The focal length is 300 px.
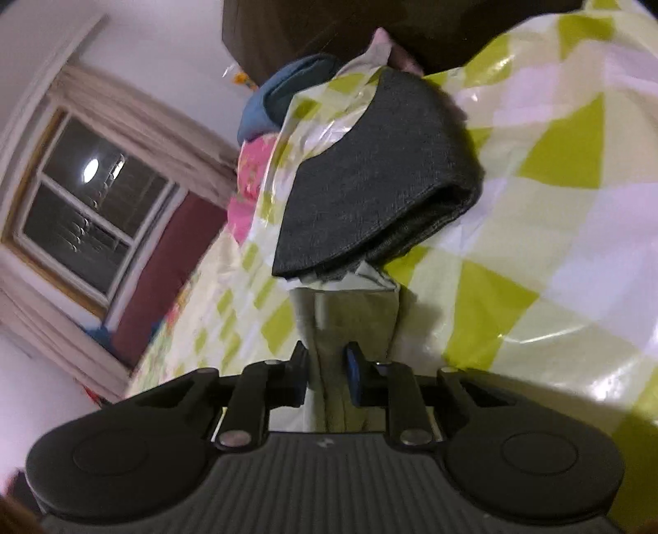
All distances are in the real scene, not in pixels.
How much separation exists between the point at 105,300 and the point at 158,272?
772mm

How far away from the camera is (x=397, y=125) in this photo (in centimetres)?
24.7

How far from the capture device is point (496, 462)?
4.5cm

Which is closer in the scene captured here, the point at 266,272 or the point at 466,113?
the point at 466,113

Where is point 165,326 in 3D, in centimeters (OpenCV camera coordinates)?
(-68.7, 22.4, 119.8)

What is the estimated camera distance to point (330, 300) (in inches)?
5.89

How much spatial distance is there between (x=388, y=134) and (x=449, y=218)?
116 millimetres

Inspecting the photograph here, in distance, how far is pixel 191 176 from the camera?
1957mm

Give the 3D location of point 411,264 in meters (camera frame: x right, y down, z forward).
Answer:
(0.062, -0.007, 0.209)

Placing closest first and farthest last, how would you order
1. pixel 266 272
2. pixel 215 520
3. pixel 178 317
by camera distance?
pixel 215 520
pixel 266 272
pixel 178 317

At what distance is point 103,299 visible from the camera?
7.441 feet

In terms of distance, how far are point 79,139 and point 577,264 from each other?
9.832 feet

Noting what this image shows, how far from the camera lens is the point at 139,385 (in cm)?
109.2

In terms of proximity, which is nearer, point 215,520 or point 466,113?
point 215,520

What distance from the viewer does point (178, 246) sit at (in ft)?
6.95

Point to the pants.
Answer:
(346, 312)

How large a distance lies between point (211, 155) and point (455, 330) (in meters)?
2.20

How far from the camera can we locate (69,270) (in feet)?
6.89

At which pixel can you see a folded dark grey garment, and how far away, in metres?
[370,181], 0.248 metres
